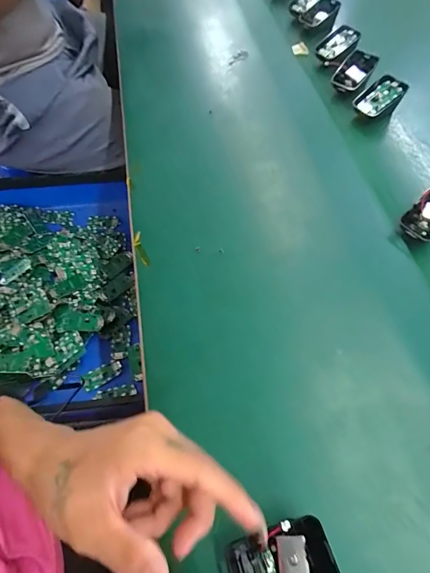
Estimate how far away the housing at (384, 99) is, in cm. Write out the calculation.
Edge pixels: (364, 117), (402, 81)
Physical span ≈ 7.4 cm
Apparent span = √((402 - 364)² + (117 - 81)²) = 52 px
Focal length ≈ 350 px
Depth = focal length × physical span / apparent span = 350 × 7.4 / 52 = 49.8 cm
